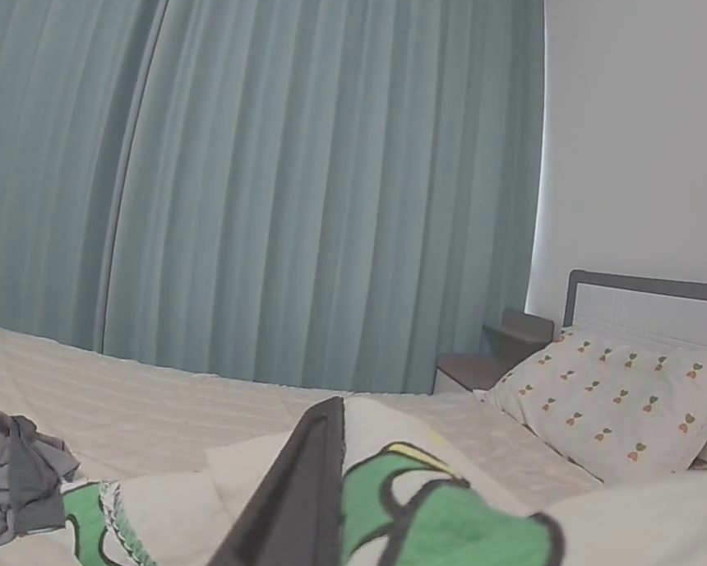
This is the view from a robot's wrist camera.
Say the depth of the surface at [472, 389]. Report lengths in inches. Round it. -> approximately 59 in
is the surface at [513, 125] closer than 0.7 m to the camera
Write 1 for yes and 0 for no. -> 0
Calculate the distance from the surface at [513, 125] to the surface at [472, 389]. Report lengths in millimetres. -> approximately 1095 mm
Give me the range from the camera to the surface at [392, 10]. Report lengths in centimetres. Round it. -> approximately 152 cm
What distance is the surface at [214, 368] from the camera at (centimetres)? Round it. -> approximately 157 cm
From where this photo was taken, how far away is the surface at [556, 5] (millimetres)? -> approximately 1546 mm
